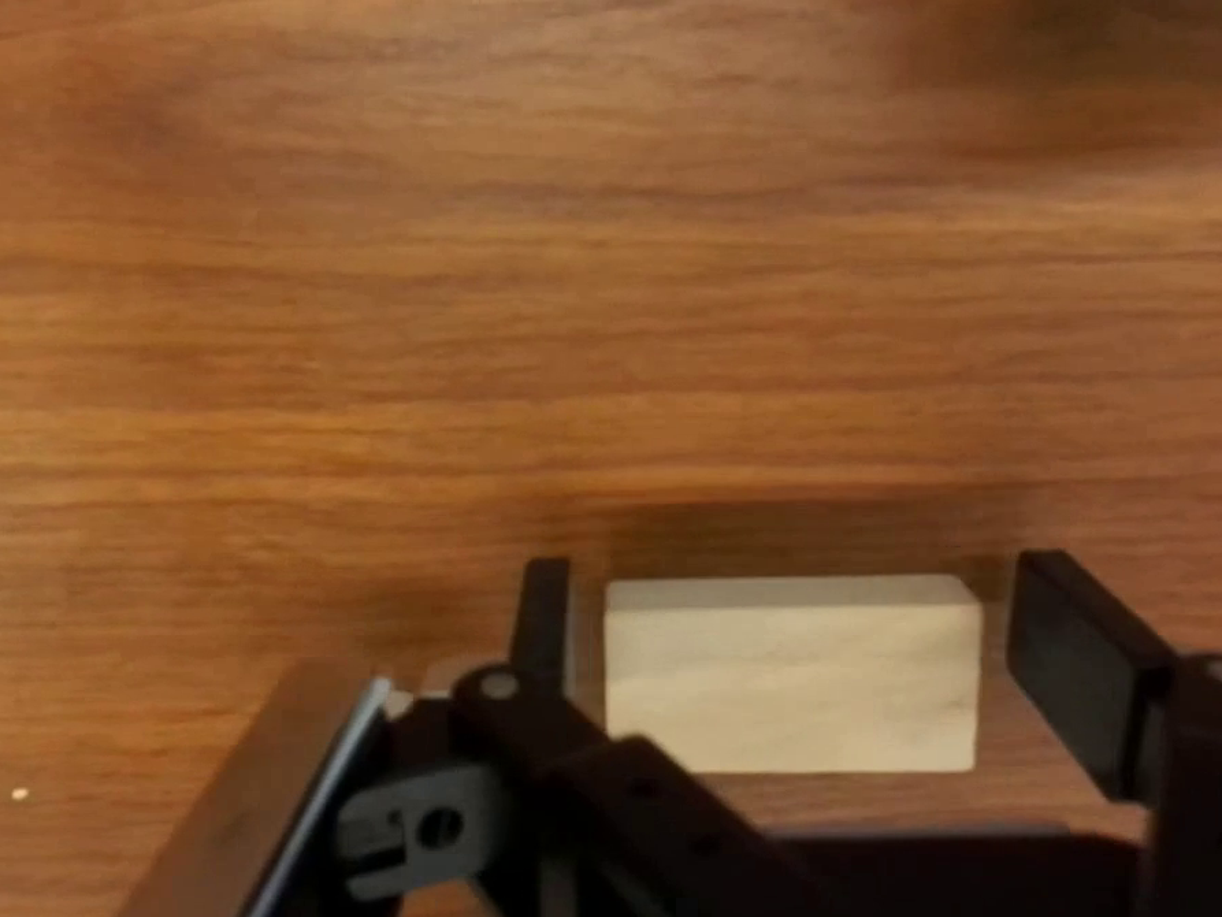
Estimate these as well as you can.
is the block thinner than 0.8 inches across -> no
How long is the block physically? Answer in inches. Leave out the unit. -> 2.3
